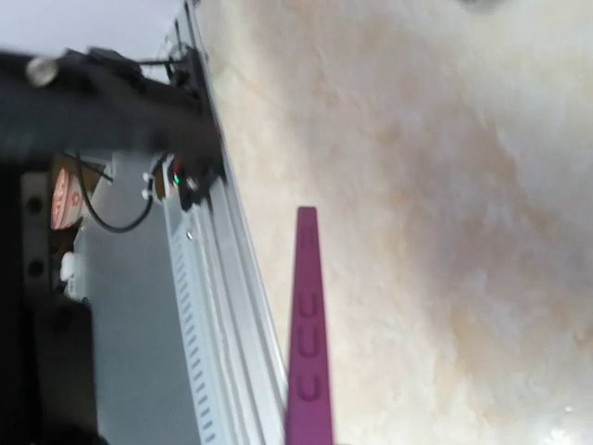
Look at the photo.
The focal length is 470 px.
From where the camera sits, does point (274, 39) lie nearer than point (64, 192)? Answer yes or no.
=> Yes.
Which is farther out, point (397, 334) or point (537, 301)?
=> Point (397, 334).
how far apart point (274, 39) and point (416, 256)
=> About 0.238 metres.
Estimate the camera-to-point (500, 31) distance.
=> About 0.206 metres.
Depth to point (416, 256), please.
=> About 0.231 metres.
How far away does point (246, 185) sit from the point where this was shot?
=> About 0.378 metres.
